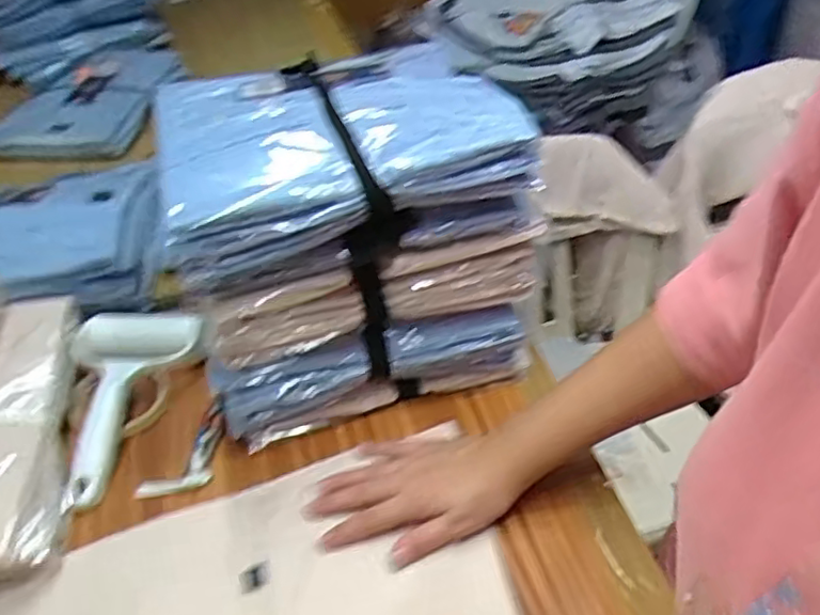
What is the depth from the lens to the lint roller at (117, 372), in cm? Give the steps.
Edges: (200, 315), (73, 508)
Physical size parallel to the image plane ≈ 20.3 cm
Size in pixels = √((200 - 73)² + (508 - 315)²) = 231 px
Focal length ≈ 670 px
Depth = focal length · physical size / size in pixels = 670 · 20.3 / 231 = 58.9 cm
